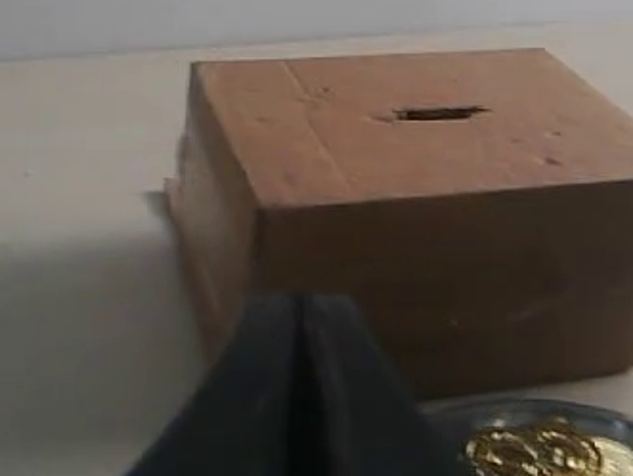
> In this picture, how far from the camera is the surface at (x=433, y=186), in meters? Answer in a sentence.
The z-distance from the camera to the surface at (x=433, y=186) is 0.36 m.
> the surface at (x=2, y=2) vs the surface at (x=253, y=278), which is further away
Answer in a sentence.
In terms of distance to the camera, between the surface at (x=2, y=2) and the surface at (x=253, y=278) the larger belongs to the surface at (x=2, y=2).
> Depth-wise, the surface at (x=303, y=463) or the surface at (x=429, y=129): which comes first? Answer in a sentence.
Of the surface at (x=303, y=463) and the surface at (x=429, y=129), the shallower in depth is the surface at (x=303, y=463).
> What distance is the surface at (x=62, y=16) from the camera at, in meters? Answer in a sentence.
The estimated depth of the surface at (x=62, y=16) from the camera is 0.67 m.
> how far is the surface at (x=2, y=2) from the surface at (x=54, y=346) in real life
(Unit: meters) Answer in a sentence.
The surface at (x=54, y=346) and the surface at (x=2, y=2) are 0.32 m apart.
